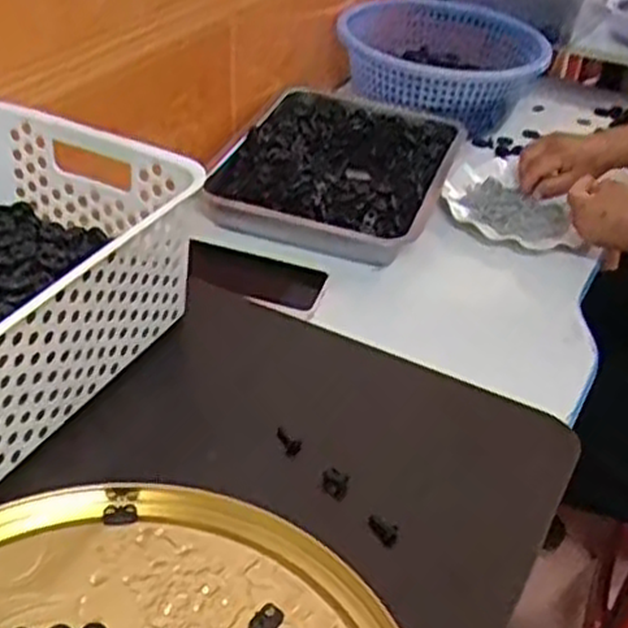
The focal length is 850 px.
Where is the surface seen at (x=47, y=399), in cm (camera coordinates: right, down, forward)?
(-15.5, 5.0, 49.9)

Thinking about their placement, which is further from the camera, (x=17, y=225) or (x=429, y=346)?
(x=429, y=346)

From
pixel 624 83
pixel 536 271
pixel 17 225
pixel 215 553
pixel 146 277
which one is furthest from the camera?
pixel 624 83

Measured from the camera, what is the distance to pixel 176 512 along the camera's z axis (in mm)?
470

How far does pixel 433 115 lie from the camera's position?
1117 mm

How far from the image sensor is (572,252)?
91.3 centimetres

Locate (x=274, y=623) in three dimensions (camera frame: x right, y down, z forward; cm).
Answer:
(-1.9, 15.4, 42.0)

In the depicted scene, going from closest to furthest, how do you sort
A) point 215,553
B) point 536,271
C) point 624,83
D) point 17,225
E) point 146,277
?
point 215,553
point 146,277
point 17,225
point 536,271
point 624,83

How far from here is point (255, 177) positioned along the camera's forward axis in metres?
0.933

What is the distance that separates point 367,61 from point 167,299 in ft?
2.198

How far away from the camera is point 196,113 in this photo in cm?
95.3

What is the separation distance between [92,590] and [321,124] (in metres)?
0.763

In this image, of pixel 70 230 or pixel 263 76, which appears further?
pixel 263 76

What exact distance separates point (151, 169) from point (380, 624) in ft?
1.118

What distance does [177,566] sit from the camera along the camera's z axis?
1.462ft

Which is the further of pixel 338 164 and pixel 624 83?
pixel 624 83

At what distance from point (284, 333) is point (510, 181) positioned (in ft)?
1.775

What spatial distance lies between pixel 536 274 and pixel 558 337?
79 mm

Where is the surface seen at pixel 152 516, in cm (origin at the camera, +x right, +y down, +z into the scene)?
(-8.9, 11.2, 46.9)

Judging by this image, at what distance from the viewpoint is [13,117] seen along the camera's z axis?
63.3 cm

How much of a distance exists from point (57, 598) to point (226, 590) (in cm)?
8.4

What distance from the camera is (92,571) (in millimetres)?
442

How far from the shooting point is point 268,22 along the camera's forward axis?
100.5cm
